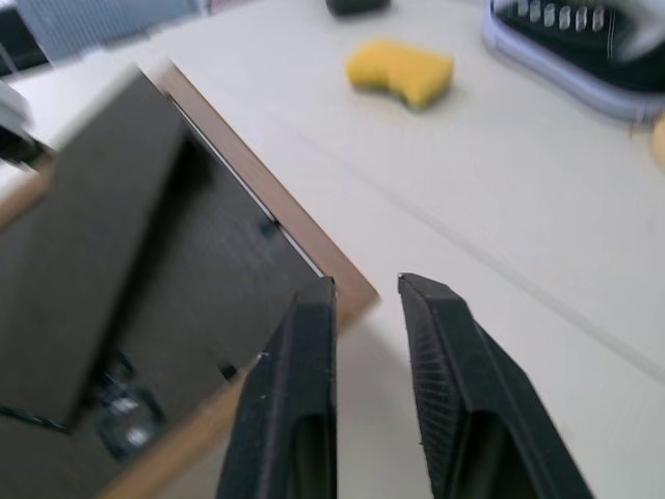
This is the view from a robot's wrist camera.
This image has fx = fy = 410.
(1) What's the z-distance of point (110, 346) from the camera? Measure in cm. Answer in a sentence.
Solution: Relative to the camera, point (110, 346) sits at a depth of 13.7cm.
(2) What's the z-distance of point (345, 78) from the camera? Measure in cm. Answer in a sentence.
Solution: Relative to the camera, point (345, 78) sits at a depth of 41.9cm.
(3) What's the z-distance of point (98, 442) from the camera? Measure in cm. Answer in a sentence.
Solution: Relative to the camera, point (98, 442) sits at a depth of 12.8cm.
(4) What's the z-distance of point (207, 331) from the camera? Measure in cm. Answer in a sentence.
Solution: Relative to the camera, point (207, 331) sits at a depth of 13.4cm.
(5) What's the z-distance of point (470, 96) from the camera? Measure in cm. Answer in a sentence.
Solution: Relative to the camera, point (470, 96) sits at a depth of 37.8cm.
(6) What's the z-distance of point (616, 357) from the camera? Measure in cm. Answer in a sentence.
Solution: Relative to the camera, point (616, 357) sits at a depth of 19.5cm.
